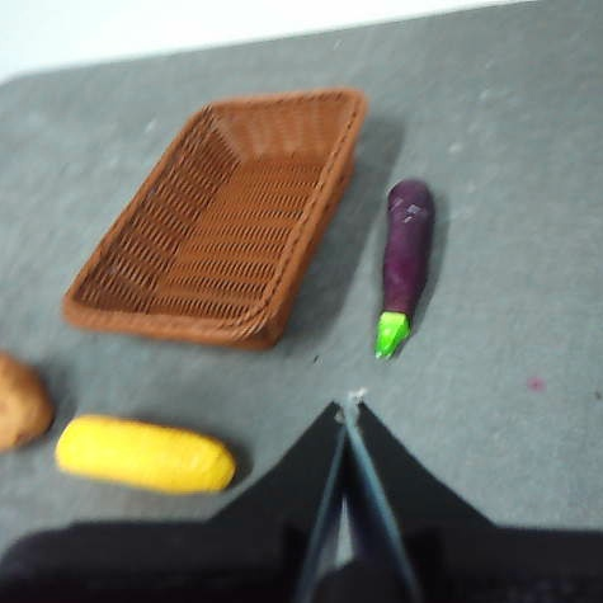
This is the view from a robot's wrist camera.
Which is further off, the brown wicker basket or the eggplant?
the brown wicker basket
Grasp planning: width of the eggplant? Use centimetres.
about 3.3 cm
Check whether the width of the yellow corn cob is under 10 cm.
yes
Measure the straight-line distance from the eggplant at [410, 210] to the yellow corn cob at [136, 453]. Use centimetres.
about 26.3 cm
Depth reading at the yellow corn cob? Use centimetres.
about 37.6 cm
